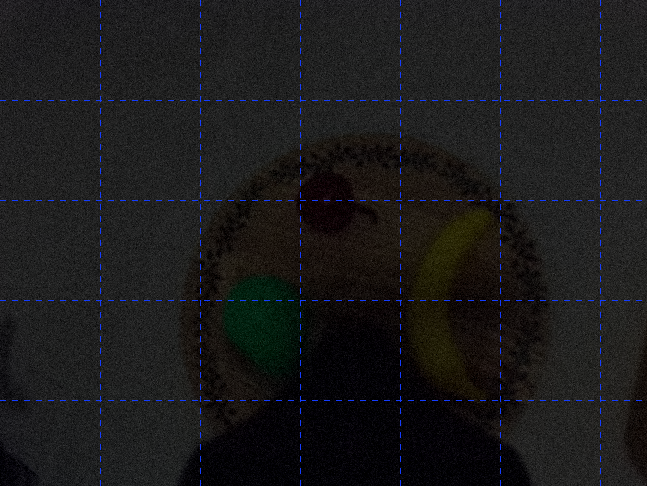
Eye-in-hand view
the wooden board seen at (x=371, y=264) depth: 41 centimeters.
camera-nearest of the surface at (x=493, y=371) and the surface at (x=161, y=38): The surface at (x=493, y=371).
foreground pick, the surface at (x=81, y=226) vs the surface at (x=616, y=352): The surface at (x=616, y=352).
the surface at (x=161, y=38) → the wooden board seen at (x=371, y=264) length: 38 centimeters.
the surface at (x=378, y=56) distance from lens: 46 centimeters.
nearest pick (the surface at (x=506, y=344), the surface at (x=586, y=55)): The surface at (x=506, y=344).
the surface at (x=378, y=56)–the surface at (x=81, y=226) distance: 35 centimeters.
